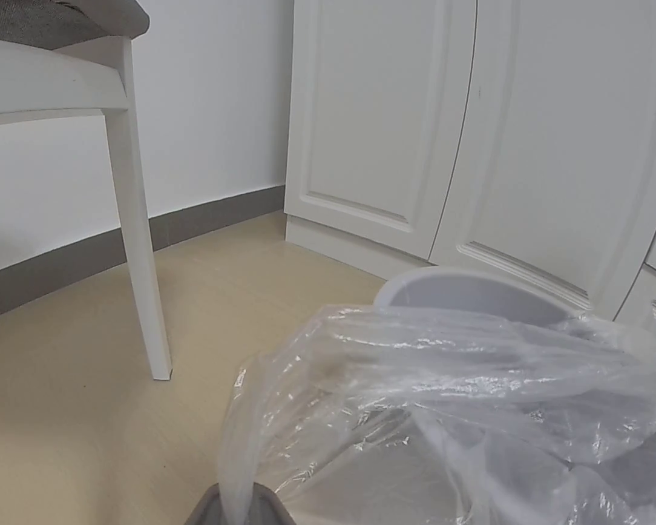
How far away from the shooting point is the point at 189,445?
29.8 cm

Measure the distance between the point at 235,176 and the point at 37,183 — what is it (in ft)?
1.884

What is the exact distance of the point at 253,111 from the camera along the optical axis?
0.921 m

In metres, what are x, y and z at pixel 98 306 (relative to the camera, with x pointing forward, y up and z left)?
(0.498, -0.073, 0.444)

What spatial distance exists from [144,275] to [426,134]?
1.912ft

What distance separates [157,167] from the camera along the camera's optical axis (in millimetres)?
688

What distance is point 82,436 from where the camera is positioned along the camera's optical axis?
259mm

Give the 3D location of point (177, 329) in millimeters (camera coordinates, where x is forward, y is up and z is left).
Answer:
(488, -111, 259)

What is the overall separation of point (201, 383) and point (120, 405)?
120 millimetres

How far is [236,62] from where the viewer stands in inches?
31.68

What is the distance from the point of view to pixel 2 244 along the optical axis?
0.397m

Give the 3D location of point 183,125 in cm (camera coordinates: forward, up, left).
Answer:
(72.2, 36.6, 34.3)

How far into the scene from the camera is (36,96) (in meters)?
0.102

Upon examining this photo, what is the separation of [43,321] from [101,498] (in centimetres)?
40.5

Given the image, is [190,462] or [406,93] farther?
[406,93]

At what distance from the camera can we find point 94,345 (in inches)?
15.87

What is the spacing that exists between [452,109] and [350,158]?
24.2 cm

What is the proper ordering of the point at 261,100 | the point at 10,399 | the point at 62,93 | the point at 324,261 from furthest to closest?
the point at 261,100 → the point at 324,261 → the point at 10,399 → the point at 62,93

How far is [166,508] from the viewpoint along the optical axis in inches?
8.71

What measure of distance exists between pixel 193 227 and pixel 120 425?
2.134 ft

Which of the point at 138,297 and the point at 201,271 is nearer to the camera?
the point at 138,297

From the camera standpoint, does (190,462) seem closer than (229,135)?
Yes

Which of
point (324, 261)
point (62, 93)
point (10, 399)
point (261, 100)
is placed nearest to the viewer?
point (62, 93)
